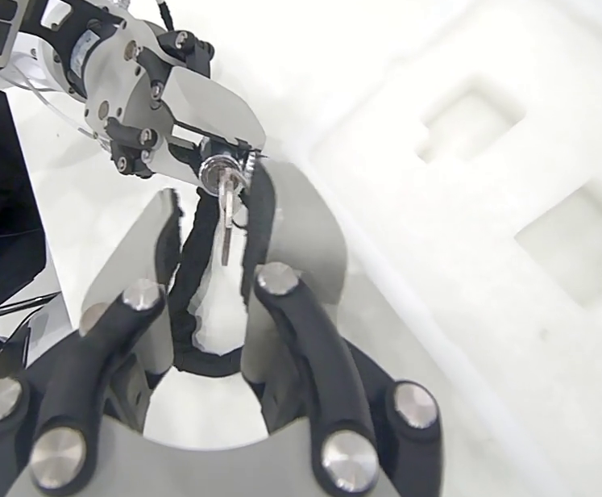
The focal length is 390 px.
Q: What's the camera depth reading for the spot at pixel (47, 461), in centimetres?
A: The spot at pixel (47, 461) sits about 5.4 centimeters away.
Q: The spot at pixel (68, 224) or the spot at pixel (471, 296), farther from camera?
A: The spot at pixel (68, 224), it's more distant.
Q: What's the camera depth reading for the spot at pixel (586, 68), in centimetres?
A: Looks like 23.3 centimeters.
